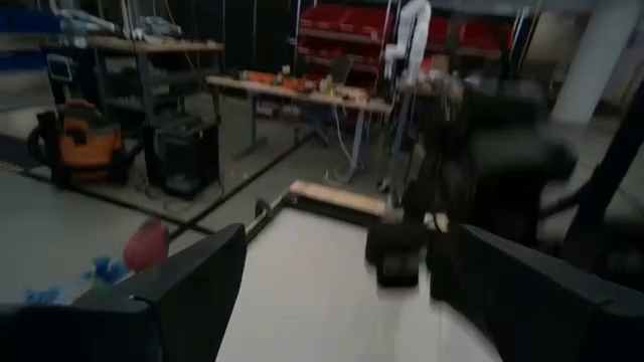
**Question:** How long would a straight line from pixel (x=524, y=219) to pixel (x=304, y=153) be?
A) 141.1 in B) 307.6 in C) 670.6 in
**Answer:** A) 141.1 in

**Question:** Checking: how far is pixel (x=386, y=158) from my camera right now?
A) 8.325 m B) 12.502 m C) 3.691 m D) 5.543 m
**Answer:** C) 3.691 m

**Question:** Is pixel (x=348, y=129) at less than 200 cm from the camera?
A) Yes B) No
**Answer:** B) No

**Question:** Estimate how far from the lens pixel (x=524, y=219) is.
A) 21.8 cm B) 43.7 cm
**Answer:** A) 21.8 cm

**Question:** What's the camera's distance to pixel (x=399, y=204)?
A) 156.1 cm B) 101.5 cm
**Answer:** B) 101.5 cm

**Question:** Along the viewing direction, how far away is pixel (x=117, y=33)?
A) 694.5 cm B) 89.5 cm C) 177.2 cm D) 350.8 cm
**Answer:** D) 350.8 cm

